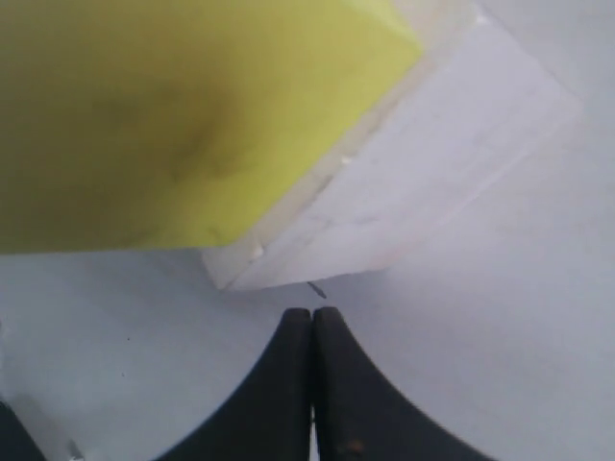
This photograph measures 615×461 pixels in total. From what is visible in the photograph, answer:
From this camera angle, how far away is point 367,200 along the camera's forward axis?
0.356 ft

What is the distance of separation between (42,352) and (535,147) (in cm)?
38.0

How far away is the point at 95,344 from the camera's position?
0.318m

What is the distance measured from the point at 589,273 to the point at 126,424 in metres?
0.270

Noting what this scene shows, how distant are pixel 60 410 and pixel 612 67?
392 mm

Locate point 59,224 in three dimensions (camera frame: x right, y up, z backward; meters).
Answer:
(-0.037, -0.002, -0.071)

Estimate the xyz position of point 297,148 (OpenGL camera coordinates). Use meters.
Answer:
(-0.002, 0.012, -0.087)

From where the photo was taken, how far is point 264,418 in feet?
0.233

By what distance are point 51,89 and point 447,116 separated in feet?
0.228

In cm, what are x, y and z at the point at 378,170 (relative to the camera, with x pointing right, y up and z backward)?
(1.5, 0.9, -9.8)

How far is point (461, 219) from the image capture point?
156 millimetres

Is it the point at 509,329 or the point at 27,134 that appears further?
the point at 509,329

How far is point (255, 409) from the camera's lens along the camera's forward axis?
7.4 centimetres

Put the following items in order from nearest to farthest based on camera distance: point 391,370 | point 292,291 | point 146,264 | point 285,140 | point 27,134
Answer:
point 27,134 → point 285,140 → point 391,370 → point 292,291 → point 146,264

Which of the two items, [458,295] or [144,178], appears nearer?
[144,178]

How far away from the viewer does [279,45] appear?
6.4cm

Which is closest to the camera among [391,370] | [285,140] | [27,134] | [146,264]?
[27,134]

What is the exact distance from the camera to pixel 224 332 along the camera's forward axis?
0.233m

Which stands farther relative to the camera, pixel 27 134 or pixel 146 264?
pixel 146 264

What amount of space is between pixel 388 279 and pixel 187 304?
0.407 ft

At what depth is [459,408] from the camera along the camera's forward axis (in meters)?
0.156

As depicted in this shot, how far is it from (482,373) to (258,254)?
9.2 centimetres

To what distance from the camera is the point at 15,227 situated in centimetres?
6.7
